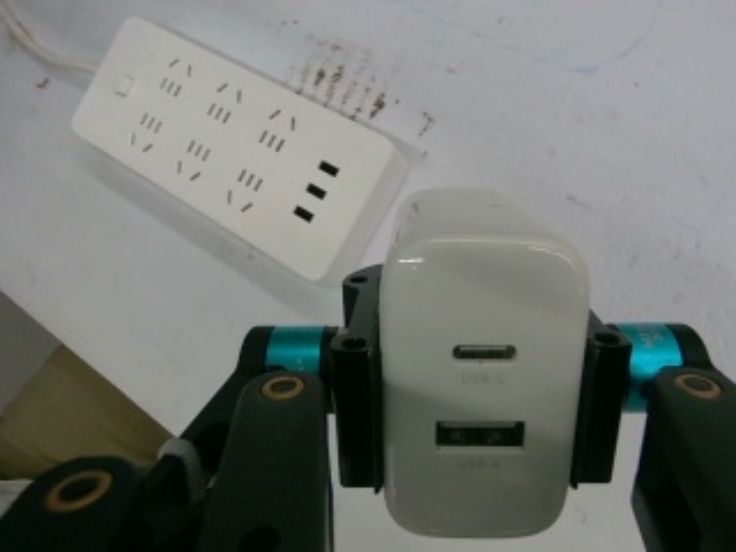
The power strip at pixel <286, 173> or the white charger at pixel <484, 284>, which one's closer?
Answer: the white charger
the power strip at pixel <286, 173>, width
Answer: around 8.5 centimetres
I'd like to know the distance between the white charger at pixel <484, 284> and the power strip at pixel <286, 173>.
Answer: around 22.6 centimetres
